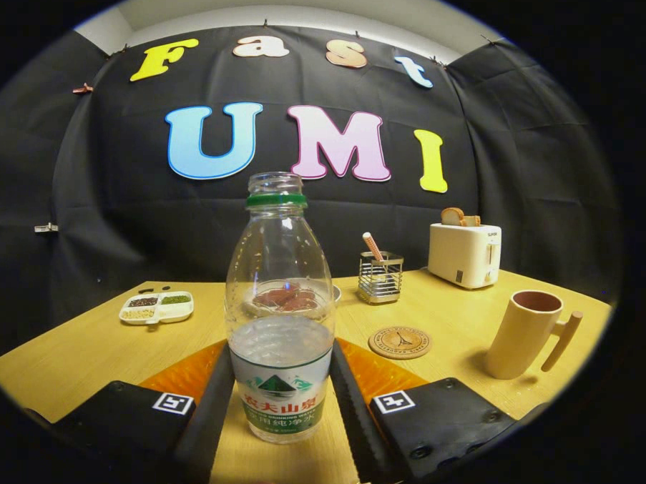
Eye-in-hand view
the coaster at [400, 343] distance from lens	27 cm
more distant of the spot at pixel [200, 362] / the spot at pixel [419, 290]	The spot at pixel [419, 290]
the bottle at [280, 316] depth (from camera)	10 cm
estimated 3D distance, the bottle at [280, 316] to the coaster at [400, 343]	24 cm
